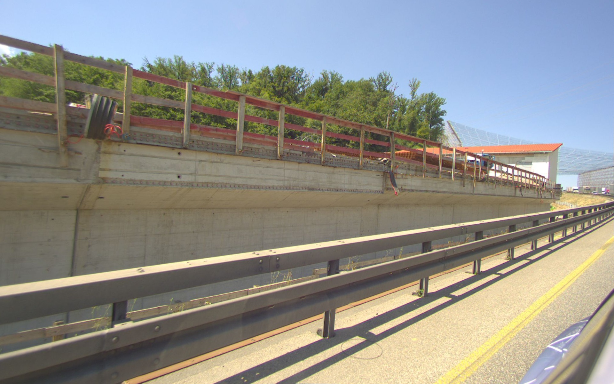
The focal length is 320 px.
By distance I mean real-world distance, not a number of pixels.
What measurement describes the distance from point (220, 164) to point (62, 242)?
143 inches

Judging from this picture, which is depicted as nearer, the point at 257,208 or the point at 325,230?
the point at 257,208

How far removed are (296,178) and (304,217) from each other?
2059 millimetres

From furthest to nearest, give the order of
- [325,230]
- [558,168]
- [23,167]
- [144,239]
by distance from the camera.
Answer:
[558,168] > [325,230] > [144,239] > [23,167]

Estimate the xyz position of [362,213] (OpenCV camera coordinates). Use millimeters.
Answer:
(2554, 1049, 13614)

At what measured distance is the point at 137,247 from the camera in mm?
7635

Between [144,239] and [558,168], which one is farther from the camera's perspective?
[558,168]

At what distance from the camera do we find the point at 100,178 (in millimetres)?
6176

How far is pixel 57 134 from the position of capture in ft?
18.7

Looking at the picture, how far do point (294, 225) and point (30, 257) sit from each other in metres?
6.91

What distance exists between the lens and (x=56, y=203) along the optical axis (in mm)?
6353

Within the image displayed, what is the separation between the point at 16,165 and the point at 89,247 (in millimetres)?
2271

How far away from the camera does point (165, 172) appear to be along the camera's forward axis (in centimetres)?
704

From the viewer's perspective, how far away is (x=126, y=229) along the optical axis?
7.45 meters

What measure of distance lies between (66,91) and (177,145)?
7.10 feet

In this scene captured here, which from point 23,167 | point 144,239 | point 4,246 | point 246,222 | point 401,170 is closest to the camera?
point 23,167

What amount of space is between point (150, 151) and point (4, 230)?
9.70 feet

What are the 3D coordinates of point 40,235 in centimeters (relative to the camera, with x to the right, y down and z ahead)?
(-530, 90, 641)

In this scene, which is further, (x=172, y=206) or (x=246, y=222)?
(x=246, y=222)

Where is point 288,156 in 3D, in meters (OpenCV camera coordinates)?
(-0.43, -0.91, 9.41)

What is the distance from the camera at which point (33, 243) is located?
6332mm

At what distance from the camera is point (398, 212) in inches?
620

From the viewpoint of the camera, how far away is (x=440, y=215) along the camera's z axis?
18992mm
